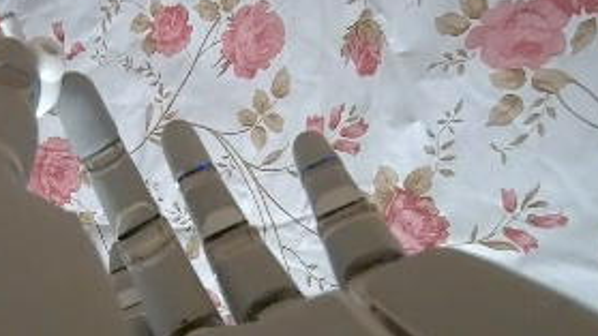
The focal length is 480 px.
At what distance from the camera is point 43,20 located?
515 mm

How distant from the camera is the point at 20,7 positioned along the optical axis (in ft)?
1.706

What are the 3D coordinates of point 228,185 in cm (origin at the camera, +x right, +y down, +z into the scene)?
(-7.3, 1.6, 49.5)

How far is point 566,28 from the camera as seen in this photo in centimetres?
44.9

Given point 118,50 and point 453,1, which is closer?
point 453,1

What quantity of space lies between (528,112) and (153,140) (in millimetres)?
324

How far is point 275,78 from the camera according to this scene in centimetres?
48.0

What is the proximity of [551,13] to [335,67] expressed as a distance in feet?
0.496

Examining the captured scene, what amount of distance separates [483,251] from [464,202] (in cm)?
4.0

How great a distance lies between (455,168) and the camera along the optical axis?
18.14 inches

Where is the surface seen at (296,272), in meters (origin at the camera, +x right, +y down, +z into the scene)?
(-0.005, 0.095, 0.490)

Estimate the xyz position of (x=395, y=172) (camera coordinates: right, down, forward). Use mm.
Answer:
(75, 5, 466)

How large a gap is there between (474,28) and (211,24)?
220 millimetres

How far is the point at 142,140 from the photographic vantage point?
509mm

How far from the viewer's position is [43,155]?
1.732 feet

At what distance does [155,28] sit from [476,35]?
0.285m

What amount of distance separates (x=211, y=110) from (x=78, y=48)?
17.6 centimetres

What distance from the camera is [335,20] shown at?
1.535 ft

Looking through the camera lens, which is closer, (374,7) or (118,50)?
(374,7)

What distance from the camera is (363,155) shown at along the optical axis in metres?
0.468

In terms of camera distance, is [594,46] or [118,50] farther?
[118,50]
